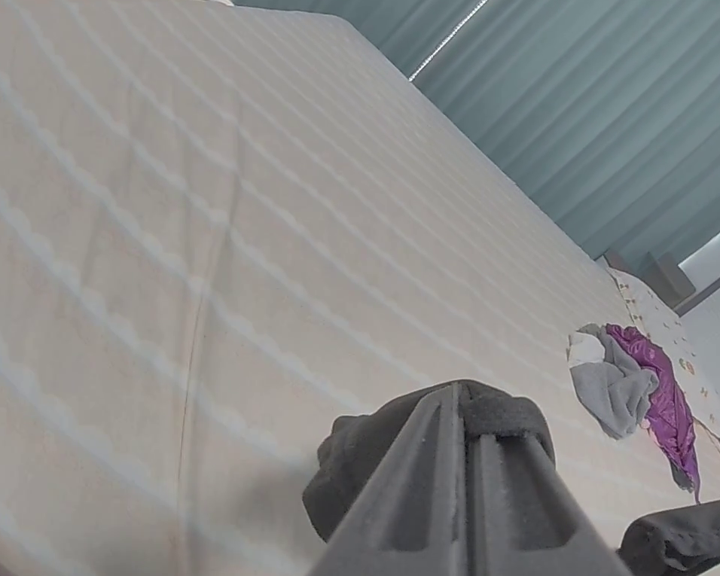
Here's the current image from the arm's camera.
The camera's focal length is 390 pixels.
The picture puts the spot at (x=369, y=16) at a depth of 142.9 centimeters.
The distance from the spot at (x=397, y=278) to the spot at (x=393, y=86) is 80.0 centimeters.
The camera depth at the spot at (x=519, y=105) is 145.3 centimeters.
Measured from the camera, the spot at (x=397, y=278) is 53.1 centimeters away.
The spot at (x=667, y=437) is at a depth of 72.1 centimeters.
